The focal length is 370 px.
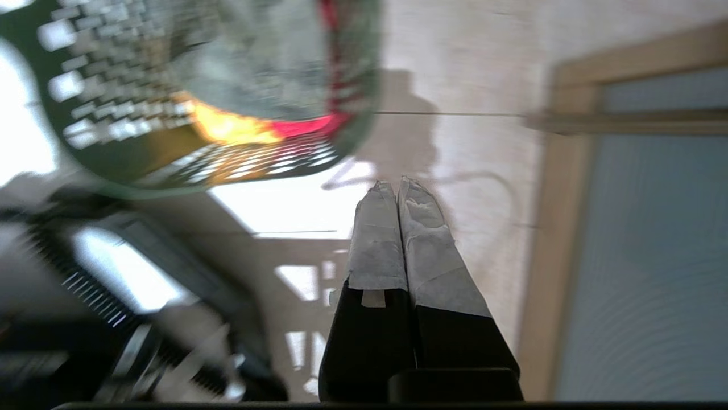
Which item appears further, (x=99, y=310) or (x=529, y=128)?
(x=529, y=128)

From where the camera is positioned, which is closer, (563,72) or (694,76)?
(694,76)

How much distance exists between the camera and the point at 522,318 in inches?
29.42

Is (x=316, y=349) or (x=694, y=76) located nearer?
(x=694, y=76)

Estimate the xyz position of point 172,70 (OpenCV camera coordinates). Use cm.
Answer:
(-24.8, -17.5, 46.5)

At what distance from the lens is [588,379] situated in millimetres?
594

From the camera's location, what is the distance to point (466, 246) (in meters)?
0.695

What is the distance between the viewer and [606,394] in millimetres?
556

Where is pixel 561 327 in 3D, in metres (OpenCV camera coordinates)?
(0.348, 0.213, 0.651)

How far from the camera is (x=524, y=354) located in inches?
29.29

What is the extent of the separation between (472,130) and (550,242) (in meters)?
0.246

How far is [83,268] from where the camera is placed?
0.362 metres

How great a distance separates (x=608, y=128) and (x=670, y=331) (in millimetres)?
270

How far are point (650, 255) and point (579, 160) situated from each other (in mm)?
177

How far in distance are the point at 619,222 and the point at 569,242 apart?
3.81 inches

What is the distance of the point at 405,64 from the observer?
1.993 feet

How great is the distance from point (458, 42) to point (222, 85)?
1.258ft

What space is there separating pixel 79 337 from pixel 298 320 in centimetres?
32.8

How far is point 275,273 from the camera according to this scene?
2.056ft

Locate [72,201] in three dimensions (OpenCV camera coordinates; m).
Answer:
(-0.343, -0.008, 0.425)

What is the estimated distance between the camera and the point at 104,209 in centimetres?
41.5
